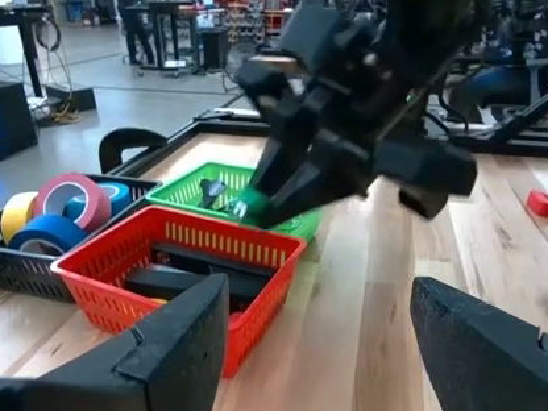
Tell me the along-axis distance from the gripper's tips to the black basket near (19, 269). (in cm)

21.0 cm

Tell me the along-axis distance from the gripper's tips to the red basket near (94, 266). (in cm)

20.5 cm

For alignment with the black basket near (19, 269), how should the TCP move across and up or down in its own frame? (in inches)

8.8 in left, 3.6 in down

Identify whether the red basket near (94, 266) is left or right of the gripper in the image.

Left

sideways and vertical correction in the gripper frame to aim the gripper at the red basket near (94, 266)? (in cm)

15.9 cm left, 8.5 cm down

